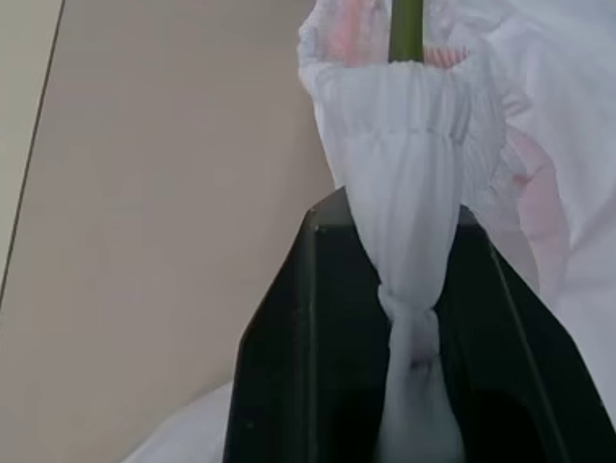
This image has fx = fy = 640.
The gathered waistband at (408,132) has a depth from the camera of 65 mm.
The surface at (358,337) has a depth from the camera of 62 mm.
The surface at (611,247) has a depth from the camera of 207 mm.
The surface at (85,249) has a depth from the camera of 263 mm.
The surface at (397,125) has a depth from the camera of 66 mm.
